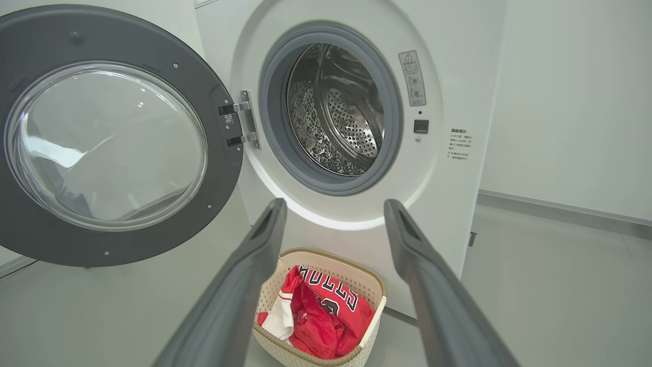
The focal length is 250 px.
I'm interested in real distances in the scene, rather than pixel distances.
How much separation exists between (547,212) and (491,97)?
2.676 feet

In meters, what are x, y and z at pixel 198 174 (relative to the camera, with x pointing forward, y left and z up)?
(0.488, 0.243, 0.013)

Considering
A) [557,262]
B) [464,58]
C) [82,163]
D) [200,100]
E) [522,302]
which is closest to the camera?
[464,58]

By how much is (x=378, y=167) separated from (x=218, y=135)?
1.046ft

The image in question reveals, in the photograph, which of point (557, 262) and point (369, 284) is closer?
point (369, 284)

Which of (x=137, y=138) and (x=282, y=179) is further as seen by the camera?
(x=282, y=179)

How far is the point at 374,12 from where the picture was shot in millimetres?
330

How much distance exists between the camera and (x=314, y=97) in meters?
0.767

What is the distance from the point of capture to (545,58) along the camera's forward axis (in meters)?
0.651

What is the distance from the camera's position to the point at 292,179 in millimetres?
567

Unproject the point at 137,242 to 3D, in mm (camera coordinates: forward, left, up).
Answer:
(446, 336, -111)

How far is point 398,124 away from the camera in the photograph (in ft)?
1.242

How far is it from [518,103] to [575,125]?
15.6 centimetres

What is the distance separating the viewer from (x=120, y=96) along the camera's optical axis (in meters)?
0.364

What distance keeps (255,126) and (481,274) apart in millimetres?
679

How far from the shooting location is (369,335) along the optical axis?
1.249 ft

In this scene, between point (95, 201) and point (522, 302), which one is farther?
point (522, 302)

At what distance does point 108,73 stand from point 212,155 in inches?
7.94

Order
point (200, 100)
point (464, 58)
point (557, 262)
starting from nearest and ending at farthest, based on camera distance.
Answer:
point (464, 58) < point (200, 100) < point (557, 262)

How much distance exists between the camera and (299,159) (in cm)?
56.9

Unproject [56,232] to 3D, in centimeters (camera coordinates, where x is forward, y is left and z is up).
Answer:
(36.8, 41.0, -7.9)

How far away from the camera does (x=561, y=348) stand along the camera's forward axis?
46.0 centimetres

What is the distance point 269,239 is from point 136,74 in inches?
17.00
